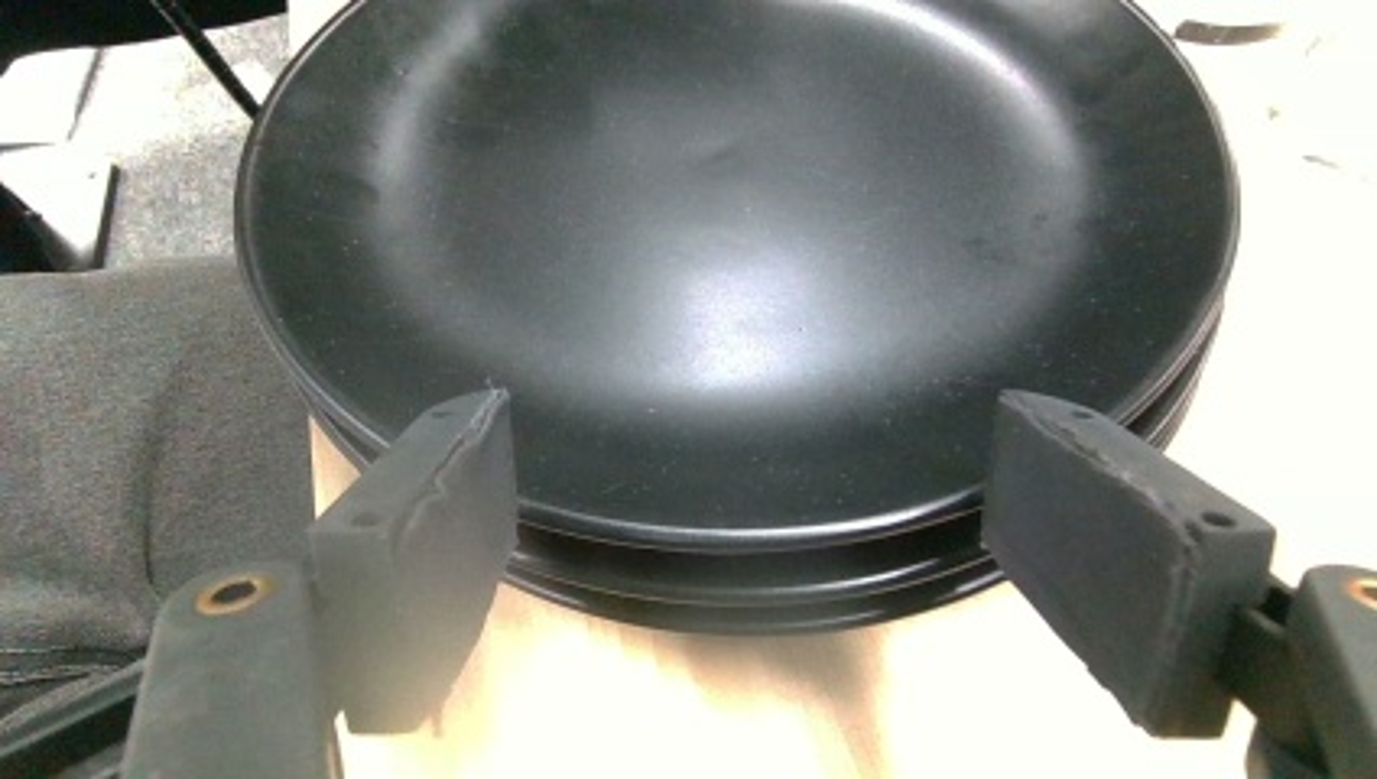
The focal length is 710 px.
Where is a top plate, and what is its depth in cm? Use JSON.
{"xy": [758, 222], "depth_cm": 18.5}
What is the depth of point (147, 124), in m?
1.297
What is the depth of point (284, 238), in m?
0.163
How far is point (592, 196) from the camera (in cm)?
19.2
